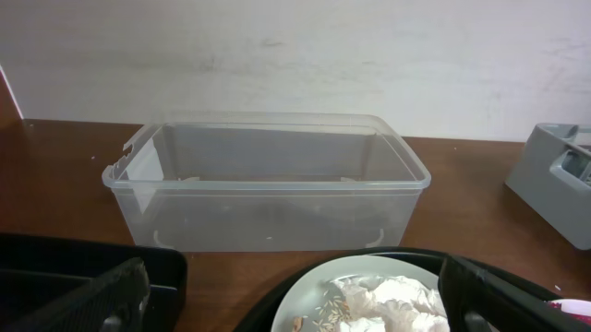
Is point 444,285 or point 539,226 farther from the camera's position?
point 539,226

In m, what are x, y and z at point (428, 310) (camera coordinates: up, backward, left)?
(-0.128, -0.264, -0.117)

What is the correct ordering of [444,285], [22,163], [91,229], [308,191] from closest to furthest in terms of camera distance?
[444,285]
[308,191]
[91,229]
[22,163]

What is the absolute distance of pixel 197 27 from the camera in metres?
0.50

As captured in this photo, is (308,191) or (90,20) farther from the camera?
(90,20)

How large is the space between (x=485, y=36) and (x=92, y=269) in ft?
2.13

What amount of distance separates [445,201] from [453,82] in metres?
0.25

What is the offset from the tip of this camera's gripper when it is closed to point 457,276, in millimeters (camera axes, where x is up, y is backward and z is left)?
(2, 10, -47)

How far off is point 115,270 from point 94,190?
0.40m

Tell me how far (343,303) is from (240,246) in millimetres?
122

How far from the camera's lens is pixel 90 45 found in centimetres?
51.8

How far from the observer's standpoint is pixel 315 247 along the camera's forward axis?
13.07 inches

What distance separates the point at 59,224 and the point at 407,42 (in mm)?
572

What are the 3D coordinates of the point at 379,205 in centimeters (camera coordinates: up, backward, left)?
(-3.8, -29.8, -8.2)

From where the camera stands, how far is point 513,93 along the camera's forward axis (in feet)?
1.85

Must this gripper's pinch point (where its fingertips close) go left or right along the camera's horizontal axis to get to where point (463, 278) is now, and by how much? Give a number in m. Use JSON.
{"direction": "right", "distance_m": 0.047}

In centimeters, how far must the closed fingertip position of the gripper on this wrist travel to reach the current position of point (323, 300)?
19.9

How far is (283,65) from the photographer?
0.54m

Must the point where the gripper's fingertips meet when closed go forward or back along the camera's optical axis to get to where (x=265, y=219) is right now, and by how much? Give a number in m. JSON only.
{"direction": "forward", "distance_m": 0.204}

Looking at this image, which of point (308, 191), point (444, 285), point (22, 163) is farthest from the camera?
point (22, 163)

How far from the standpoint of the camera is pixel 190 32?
50.7 cm

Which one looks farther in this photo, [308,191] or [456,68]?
[456,68]

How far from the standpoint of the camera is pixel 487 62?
532 mm

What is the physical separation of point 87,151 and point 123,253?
31.9cm

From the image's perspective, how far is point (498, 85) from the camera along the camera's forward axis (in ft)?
1.82

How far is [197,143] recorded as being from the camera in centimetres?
43.4

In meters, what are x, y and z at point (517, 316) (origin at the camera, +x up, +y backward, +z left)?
(-0.032, -0.063, -0.047)
